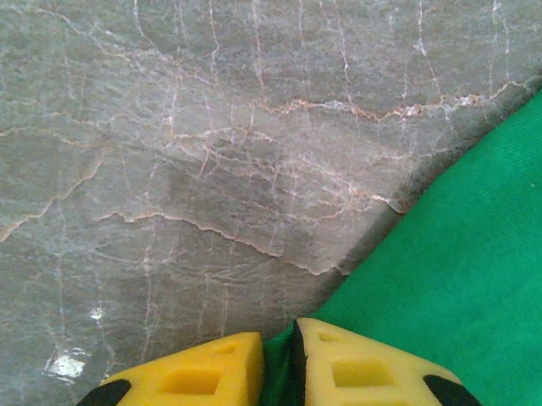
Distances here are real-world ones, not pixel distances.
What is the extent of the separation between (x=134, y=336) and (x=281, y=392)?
40 mm

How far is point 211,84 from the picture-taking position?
89 millimetres

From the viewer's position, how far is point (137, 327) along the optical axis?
0.296 feet

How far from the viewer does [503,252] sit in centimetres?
9.3

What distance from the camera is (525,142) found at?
0.303 ft

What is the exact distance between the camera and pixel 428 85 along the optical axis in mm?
96

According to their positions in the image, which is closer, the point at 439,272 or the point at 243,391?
the point at 243,391

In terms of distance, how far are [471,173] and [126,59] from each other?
91 mm

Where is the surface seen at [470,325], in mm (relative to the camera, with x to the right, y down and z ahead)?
(53, 33, 94)

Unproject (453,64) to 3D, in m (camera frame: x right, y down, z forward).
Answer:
(0.049, -0.038, 0.097)

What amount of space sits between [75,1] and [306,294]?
0.091 metres

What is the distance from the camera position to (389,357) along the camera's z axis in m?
0.070

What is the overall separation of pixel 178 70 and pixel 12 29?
0.039 metres

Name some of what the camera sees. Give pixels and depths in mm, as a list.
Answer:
- green cloth (469,259): 93 mm

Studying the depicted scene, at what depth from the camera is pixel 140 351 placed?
0.091m

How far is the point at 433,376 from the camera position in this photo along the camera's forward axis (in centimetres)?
6.3

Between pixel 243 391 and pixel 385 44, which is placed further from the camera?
pixel 385 44
